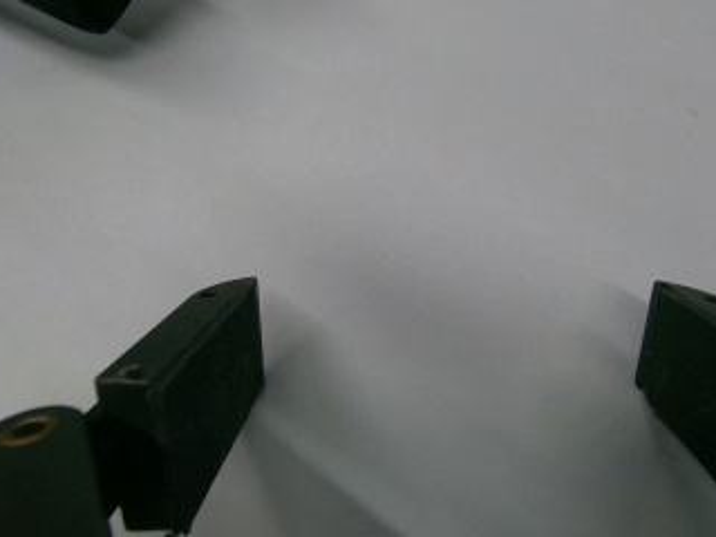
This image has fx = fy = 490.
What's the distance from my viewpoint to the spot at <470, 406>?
9.6 centimetres.
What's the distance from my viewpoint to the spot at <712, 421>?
6.6 centimetres.
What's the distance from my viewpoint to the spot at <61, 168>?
13.6 centimetres.
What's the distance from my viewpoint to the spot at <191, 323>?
7.2 centimetres.
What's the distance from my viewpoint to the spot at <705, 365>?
6.8 centimetres.
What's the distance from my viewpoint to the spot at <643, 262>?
10.8 centimetres.
